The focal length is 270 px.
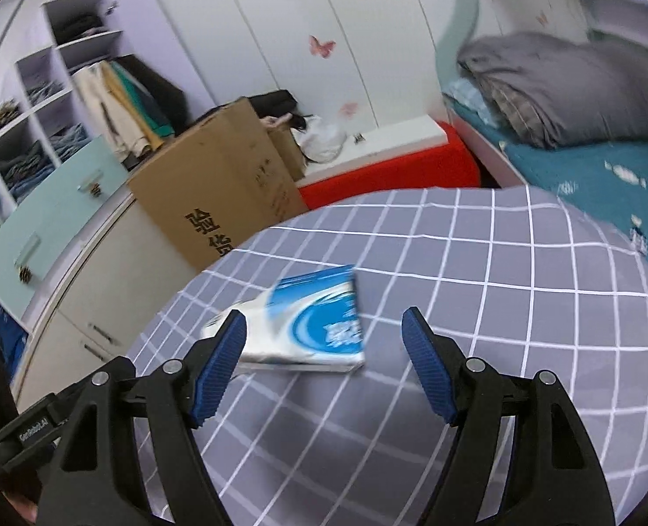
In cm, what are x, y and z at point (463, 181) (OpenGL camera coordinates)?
(59.3, 33.6, -100.5)

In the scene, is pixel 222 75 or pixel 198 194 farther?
pixel 222 75

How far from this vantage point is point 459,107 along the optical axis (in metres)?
0.95

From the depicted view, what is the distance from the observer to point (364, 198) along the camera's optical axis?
0.27 m

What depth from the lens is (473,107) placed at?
844 millimetres

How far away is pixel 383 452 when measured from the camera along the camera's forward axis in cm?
11.3

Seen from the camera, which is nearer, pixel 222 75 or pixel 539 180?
pixel 539 180

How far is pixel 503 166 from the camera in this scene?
70.0 cm

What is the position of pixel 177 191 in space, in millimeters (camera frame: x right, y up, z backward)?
(-470, 220, -749)

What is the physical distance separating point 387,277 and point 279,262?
108 millimetres

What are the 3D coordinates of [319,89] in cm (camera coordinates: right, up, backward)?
(-2.2, 82.5, -110.1)

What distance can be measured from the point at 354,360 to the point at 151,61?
157.2 cm

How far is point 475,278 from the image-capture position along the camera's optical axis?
0.520 feet

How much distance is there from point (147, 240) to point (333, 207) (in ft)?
2.85

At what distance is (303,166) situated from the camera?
1135mm

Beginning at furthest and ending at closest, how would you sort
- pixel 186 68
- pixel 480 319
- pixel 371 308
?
1. pixel 186 68
2. pixel 371 308
3. pixel 480 319

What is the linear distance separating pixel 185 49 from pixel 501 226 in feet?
5.02

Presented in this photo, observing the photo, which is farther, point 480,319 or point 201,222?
point 201,222

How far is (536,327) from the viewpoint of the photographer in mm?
117

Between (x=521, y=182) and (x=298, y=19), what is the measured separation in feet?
3.71

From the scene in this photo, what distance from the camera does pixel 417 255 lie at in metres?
0.19

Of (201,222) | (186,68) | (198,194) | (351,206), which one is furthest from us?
(186,68)

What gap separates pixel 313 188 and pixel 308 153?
0.552 feet
